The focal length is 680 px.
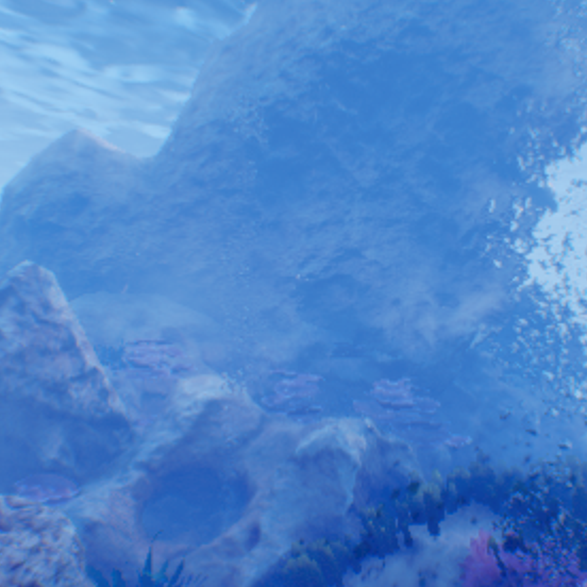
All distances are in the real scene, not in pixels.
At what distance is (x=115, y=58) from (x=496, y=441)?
678 inches

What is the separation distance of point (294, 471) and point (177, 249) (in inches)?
279

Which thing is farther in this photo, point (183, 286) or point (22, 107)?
point (22, 107)

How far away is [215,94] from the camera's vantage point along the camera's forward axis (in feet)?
50.7

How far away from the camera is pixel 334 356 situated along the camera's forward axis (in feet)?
47.4

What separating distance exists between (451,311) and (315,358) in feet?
10.2

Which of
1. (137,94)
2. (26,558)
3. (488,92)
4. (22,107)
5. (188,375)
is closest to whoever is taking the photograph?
(26,558)

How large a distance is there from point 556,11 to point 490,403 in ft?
29.8

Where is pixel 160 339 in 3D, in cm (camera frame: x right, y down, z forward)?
(-247, 83, 1358)

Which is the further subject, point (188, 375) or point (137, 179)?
point (137, 179)

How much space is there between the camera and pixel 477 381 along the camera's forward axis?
15.1 meters

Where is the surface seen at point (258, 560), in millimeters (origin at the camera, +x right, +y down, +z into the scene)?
(-394, 3451, 9207)

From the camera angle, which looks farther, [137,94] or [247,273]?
[137,94]

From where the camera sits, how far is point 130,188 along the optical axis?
15.8 metres

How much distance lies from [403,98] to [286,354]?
644 centimetres

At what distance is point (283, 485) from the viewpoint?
10.0 meters

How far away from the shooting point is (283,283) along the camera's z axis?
50.3 feet

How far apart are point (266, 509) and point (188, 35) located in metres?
15.4

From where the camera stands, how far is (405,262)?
15.4 m

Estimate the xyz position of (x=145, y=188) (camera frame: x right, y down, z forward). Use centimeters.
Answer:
(-322, -242, 1569)

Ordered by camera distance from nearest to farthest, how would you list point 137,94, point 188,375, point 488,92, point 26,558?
point 26,558 < point 188,375 < point 488,92 < point 137,94

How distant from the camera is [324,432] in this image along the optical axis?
10.5 meters

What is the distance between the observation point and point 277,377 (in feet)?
47.3
